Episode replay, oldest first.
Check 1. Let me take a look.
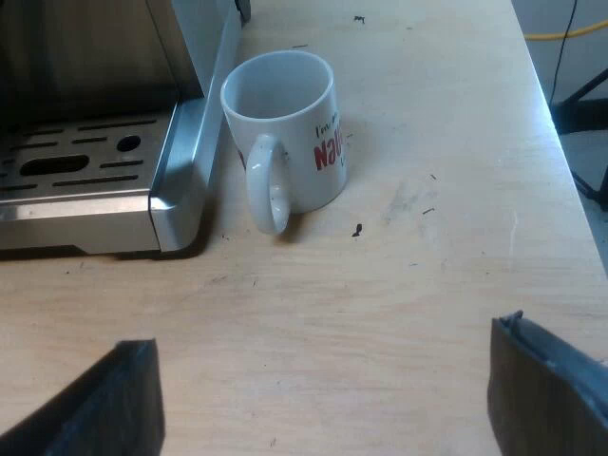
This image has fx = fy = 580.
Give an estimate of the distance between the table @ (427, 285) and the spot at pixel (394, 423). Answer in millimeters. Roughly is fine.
Just about 101 millimeters.
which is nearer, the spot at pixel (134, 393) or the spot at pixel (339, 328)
The closer one is the spot at pixel (134, 393).
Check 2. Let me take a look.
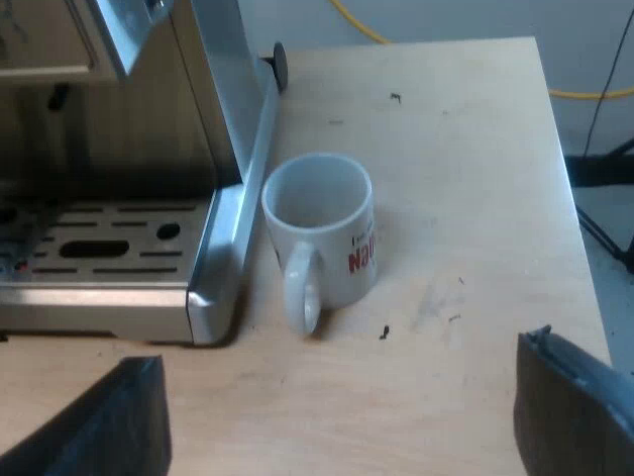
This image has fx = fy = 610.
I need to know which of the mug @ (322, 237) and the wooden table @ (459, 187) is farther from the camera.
That would be the wooden table.
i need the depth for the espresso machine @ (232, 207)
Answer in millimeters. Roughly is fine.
It's 515 millimeters away.
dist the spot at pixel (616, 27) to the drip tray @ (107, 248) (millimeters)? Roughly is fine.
Looks like 1064 millimeters.
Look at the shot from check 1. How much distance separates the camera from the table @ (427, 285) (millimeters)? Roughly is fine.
Estimated at 400 millimeters.
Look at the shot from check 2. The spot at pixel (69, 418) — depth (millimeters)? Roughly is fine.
Roughly 82 millimeters.
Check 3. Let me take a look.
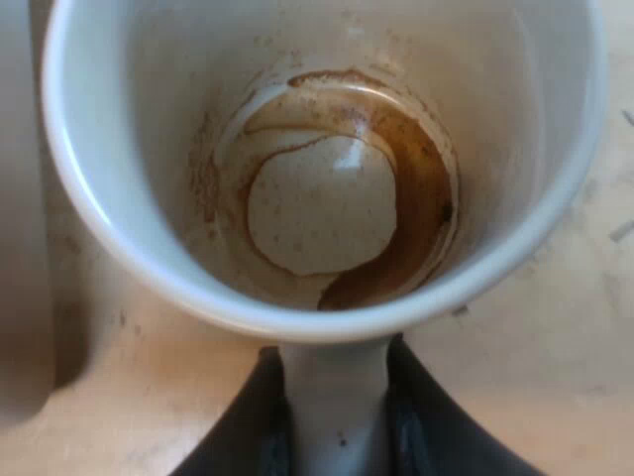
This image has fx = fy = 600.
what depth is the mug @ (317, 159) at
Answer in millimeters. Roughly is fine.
The mug @ (317, 159) sits about 180 millimeters away.
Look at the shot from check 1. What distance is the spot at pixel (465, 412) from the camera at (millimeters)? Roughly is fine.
It's about 340 millimeters away.
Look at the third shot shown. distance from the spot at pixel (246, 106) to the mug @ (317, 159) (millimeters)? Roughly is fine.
29 millimeters
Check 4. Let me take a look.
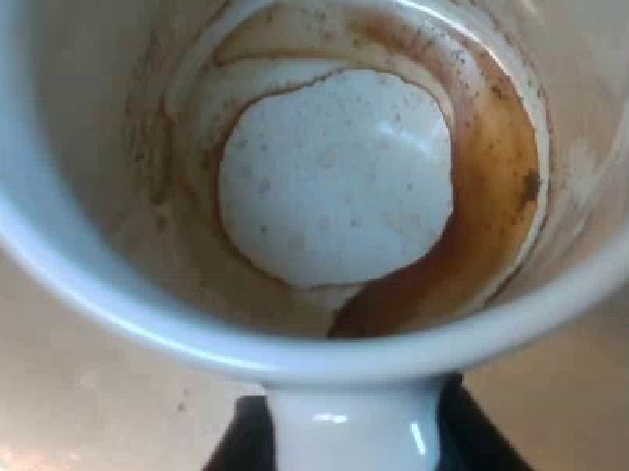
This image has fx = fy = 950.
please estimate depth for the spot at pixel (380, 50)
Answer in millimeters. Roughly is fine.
The spot at pixel (380, 50) sits about 166 millimeters away.
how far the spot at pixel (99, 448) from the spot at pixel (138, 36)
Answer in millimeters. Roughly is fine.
roughly 206 millimeters
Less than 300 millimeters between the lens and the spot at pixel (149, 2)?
yes
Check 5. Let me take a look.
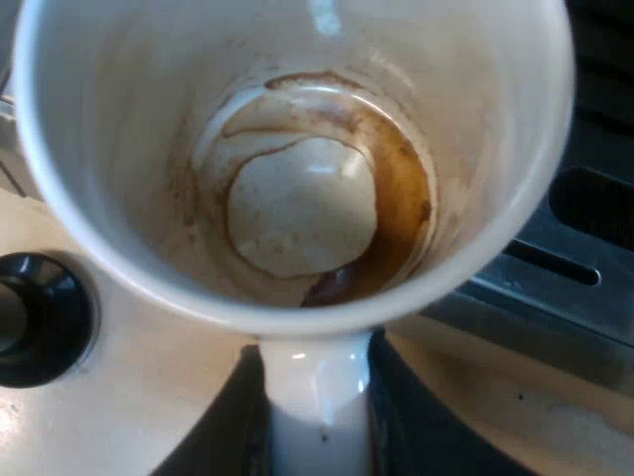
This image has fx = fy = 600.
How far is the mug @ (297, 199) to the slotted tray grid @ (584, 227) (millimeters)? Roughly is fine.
Around 90 millimeters.
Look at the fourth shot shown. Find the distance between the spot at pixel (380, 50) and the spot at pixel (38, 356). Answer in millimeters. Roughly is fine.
approx 205 millimeters
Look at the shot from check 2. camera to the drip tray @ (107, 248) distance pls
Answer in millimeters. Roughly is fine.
It's 497 millimeters away.
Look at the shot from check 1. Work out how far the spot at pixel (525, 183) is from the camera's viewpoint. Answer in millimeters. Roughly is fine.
448 millimeters.
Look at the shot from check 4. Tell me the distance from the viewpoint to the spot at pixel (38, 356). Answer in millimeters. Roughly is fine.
Looks like 326 millimeters.
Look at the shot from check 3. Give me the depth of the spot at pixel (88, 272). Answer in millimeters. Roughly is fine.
Depth: 196 millimeters.
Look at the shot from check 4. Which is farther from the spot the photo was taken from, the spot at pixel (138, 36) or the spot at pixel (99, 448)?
Probably the spot at pixel (99, 448).
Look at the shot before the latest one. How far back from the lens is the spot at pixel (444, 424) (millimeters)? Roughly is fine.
I'd say 98 millimeters.
